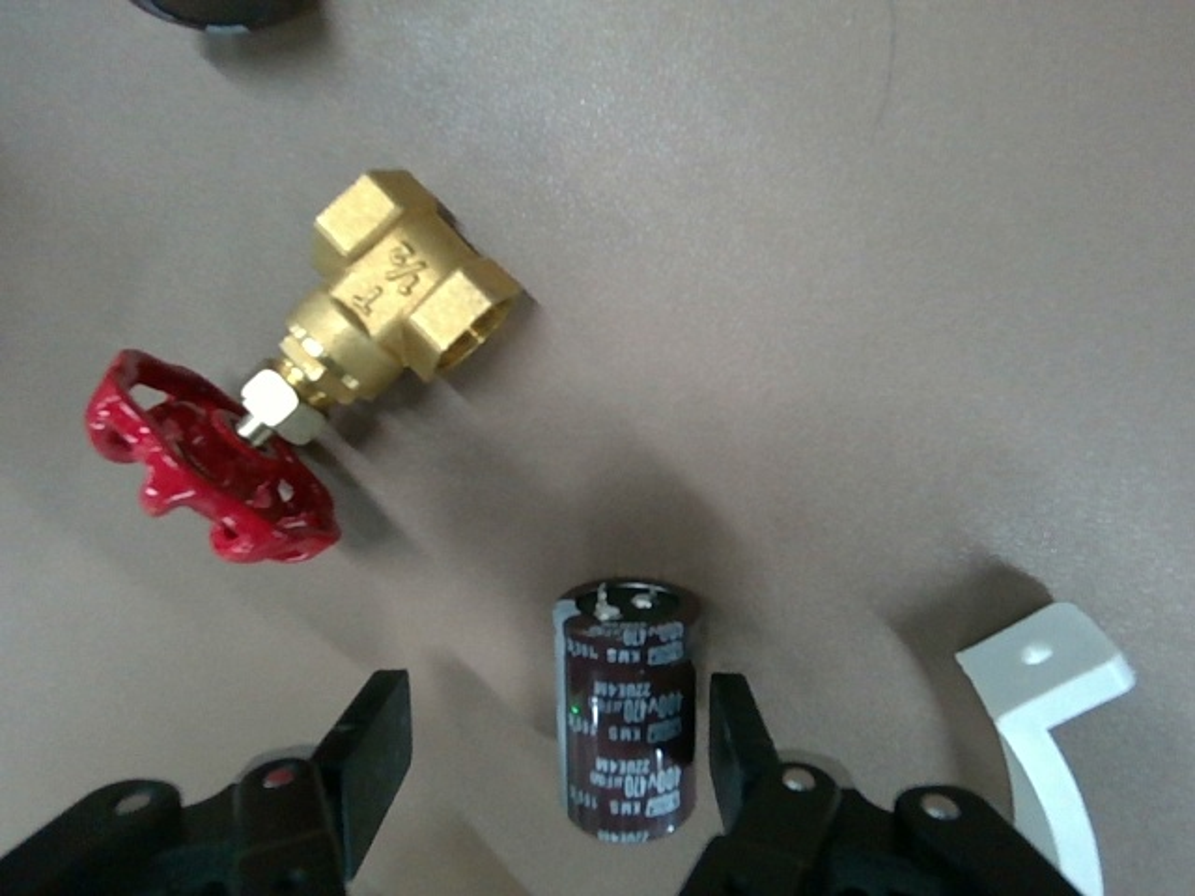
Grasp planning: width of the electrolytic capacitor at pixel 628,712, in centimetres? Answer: 2.8 cm
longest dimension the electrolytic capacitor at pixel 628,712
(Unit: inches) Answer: 2.1 in end to end.
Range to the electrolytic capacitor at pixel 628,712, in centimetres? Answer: About 13.9 cm.
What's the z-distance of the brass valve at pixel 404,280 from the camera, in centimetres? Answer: About 13.3 cm from the camera.
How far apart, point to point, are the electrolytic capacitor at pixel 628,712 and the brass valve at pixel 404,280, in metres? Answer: My estimate is 0.092 m.
